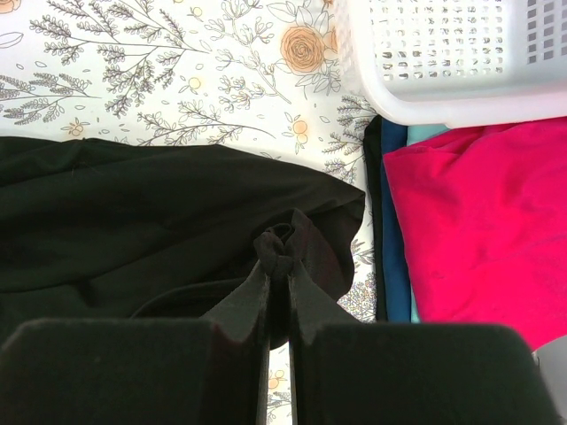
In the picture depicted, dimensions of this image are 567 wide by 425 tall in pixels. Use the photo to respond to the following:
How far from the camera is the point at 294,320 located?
0.267 feet

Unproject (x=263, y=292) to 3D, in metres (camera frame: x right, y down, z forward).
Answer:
(-0.006, 0.022, 0.099)

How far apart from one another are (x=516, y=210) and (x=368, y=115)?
0.491 feet

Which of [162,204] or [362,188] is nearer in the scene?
[162,204]

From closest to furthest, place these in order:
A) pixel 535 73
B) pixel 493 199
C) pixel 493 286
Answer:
1. pixel 493 199
2. pixel 493 286
3. pixel 535 73

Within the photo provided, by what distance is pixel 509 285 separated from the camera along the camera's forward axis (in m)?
0.31

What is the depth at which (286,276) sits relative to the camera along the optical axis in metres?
0.12

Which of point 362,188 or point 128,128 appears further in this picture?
point 362,188

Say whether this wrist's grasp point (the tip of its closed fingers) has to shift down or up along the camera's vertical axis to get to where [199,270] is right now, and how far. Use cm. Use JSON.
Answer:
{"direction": "down", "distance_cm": 2.1}

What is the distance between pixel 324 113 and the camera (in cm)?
30.8

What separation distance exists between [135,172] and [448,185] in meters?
0.23

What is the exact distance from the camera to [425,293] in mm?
300

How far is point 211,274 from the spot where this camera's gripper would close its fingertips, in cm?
12.5

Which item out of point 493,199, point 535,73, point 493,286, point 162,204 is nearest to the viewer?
point 162,204

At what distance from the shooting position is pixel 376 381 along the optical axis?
0.03m

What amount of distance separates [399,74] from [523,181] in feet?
0.46

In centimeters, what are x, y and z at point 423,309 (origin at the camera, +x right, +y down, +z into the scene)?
(12.4, 8.3, 30.9)

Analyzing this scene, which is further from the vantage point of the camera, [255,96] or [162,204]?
[255,96]

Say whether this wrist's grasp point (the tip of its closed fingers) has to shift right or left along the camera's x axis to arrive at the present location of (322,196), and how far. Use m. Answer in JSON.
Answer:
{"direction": "right", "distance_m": 0.033}

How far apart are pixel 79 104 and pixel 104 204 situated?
8.1 centimetres

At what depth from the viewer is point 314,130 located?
307 mm

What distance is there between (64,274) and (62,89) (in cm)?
13.4

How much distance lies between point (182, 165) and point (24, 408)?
23.8cm

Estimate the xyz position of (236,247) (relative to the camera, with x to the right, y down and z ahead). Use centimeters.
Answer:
(-3.5, 2.3, 26.2)

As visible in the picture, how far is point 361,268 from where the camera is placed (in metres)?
0.34

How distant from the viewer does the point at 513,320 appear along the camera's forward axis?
31.5 centimetres

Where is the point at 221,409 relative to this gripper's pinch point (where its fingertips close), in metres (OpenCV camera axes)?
(-0.007, 0.007, -0.103)
